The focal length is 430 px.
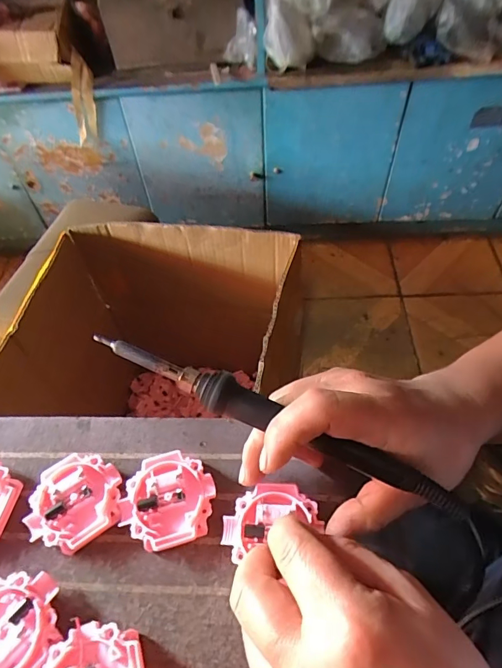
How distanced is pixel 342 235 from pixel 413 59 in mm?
469

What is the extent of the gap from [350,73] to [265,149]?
0.250 metres

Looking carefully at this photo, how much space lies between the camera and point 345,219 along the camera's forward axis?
1265mm

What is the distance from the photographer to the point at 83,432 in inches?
11.51

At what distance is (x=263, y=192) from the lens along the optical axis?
3.892 ft

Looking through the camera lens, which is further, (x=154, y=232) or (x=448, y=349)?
(x=448, y=349)

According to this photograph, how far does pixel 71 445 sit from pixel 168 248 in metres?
0.475

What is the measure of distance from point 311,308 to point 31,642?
3.432 feet

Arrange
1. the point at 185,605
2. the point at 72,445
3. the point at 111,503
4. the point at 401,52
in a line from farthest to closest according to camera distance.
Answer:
the point at 401,52 → the point at 72,445 → the point at 111,503 → the point at 185,605

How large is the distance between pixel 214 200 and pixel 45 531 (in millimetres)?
1071

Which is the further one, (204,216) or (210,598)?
(204,216)

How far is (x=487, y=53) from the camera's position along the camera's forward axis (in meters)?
1.012

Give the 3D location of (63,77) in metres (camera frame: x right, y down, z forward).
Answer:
(-0.416, -0.571, 0.947)

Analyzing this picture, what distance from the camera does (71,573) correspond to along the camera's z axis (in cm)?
24.1

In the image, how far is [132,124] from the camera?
1.030m

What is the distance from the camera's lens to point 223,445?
280 mm

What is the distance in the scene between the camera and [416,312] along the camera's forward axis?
1.178m

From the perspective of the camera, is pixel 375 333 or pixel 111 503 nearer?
pixel 111 503

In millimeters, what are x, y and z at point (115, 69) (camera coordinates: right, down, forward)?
(-318, -621, 998)

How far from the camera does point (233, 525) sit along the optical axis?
239 mm

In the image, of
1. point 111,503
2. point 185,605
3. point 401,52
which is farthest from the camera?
point 401,52

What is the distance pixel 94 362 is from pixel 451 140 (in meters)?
1.030

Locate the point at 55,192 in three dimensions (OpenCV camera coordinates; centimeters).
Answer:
(-54.4, -39.4, 118.3)
